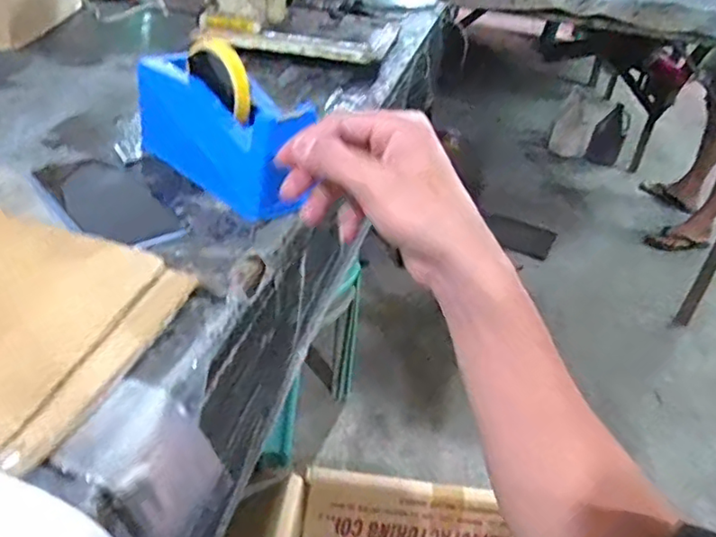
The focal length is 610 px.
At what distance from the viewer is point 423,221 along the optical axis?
34.5 cm

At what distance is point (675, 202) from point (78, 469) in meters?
2.706

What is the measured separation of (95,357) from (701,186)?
8.229 feet

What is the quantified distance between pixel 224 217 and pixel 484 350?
0.856 ft

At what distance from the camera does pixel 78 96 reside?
0.693 meters

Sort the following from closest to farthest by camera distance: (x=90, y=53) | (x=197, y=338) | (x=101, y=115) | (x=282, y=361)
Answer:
(x=197, y=338)
(x=282, y=361)
(x=101, y=115)
(x=90, y=53)

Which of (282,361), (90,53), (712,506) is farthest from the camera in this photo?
(712,506)

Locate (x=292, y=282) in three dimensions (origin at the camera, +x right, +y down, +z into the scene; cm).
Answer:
(-6.1, 1.3, 56.3)

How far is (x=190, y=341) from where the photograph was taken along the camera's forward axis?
0.381m

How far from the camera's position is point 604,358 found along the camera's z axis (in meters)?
1.775

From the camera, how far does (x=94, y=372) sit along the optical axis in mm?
345

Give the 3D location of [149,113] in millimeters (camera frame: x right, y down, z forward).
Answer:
(-203, -151, 585)

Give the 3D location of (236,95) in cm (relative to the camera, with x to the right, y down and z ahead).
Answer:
(-10.6, -15.1, 53.0)

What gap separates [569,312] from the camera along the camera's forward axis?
1.788 m

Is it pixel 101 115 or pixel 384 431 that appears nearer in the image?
pixel 101 115

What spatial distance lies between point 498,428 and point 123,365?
0.227 metres

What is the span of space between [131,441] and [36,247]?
0.571ft

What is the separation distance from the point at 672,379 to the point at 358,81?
1.315 metres

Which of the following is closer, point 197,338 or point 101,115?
point 197,338

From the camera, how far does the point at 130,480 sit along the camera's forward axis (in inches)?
12.12

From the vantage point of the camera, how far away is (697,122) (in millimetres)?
2548

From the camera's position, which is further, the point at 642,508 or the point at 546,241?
the point at 546,241

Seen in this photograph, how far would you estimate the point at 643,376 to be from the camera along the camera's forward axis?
1736 millimetres
